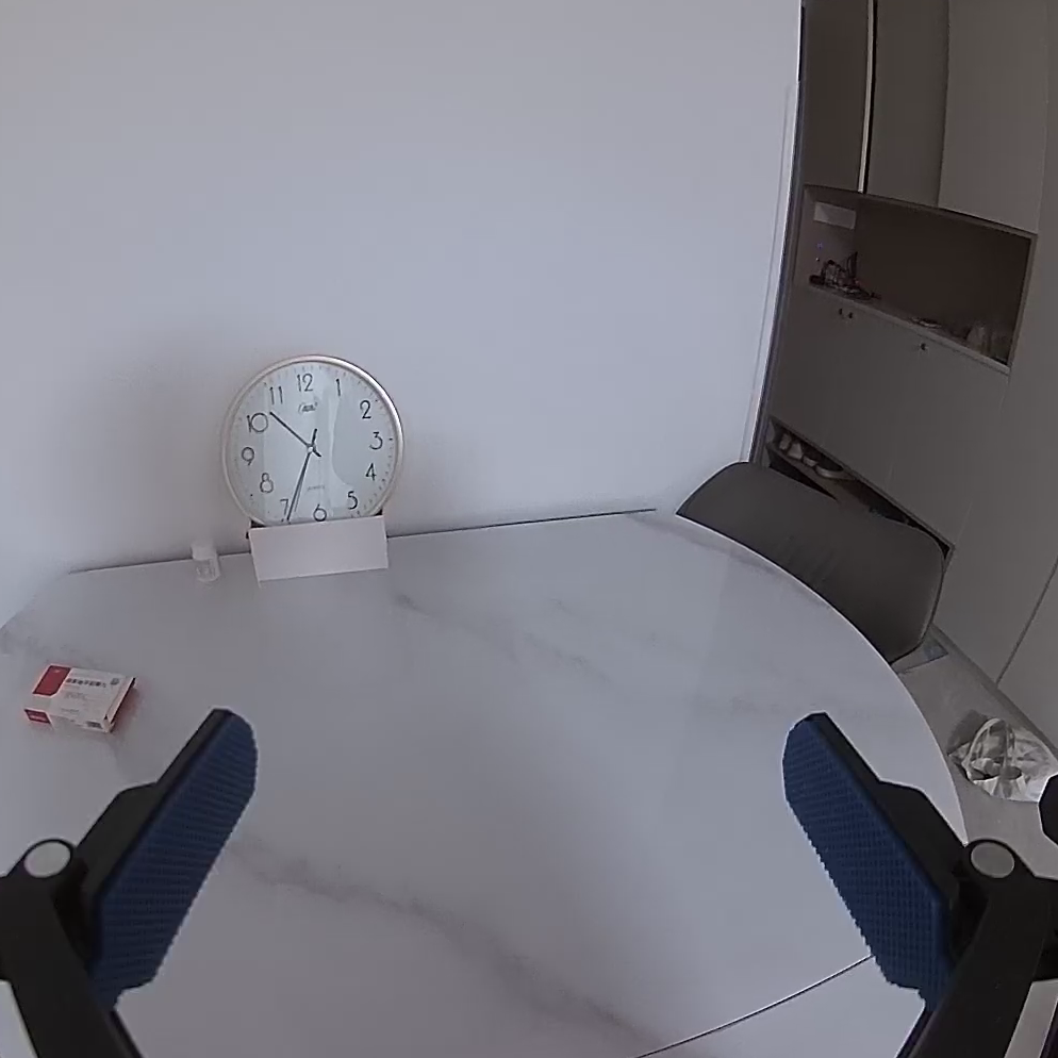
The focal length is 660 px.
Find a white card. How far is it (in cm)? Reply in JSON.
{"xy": [318, 551], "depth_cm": 87.6}
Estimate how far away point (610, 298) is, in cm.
89.6
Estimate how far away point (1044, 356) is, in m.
1.377
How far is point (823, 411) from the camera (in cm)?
247.1
